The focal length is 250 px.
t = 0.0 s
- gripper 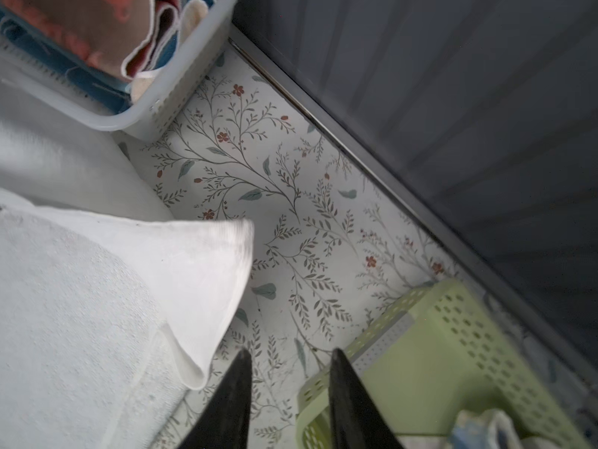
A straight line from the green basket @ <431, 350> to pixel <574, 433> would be 12.2cm long.
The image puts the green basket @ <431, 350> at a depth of 31.9cm.
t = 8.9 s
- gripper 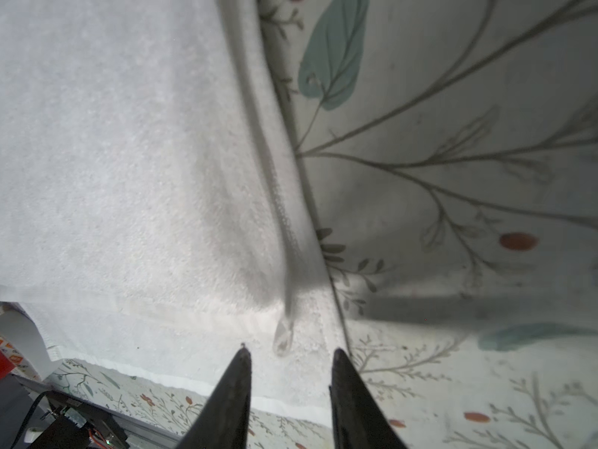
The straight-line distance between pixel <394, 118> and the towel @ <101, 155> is 11.7cm.
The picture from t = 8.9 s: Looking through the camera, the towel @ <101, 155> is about 10.6cm away.
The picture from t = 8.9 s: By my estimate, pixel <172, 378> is 20.3cm from the camera.
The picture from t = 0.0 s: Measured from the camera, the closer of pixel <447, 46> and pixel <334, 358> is pixel <334, 358>.
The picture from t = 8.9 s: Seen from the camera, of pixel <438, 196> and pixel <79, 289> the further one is pixel <79, 289>.
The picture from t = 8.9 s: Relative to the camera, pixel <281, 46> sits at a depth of 7.1cm.
